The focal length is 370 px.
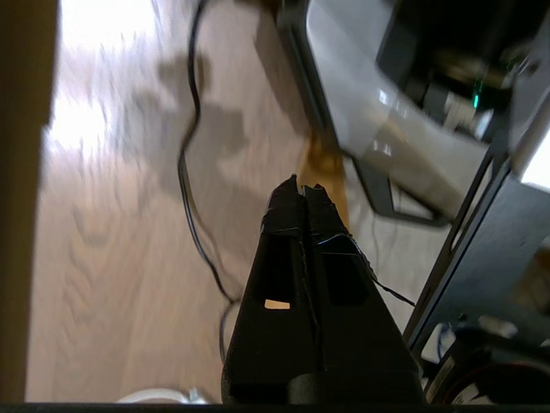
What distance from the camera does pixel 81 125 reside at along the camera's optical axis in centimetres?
51.4

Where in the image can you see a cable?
(183, 173)

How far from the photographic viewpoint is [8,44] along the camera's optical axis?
44.9 cm

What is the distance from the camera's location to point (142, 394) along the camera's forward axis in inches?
30.93

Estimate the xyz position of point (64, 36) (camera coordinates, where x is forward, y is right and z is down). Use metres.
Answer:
(0.466, -0.270, -0.218)

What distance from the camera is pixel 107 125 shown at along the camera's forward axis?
1.728 feet

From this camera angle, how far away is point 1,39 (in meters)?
0.45

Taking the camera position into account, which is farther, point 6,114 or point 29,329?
point 29,329

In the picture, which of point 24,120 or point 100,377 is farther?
point 100,377

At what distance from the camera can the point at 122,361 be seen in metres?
0.73

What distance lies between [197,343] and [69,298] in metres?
0.28

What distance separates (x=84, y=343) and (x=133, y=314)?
107 millimetres

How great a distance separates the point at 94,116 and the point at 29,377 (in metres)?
0.52

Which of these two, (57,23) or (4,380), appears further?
(4,380)

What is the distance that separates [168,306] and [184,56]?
463mm

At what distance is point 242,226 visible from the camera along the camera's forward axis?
71.0cm

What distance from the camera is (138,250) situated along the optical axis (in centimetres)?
65.5

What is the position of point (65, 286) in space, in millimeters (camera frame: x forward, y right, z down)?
(633, -365, 139)
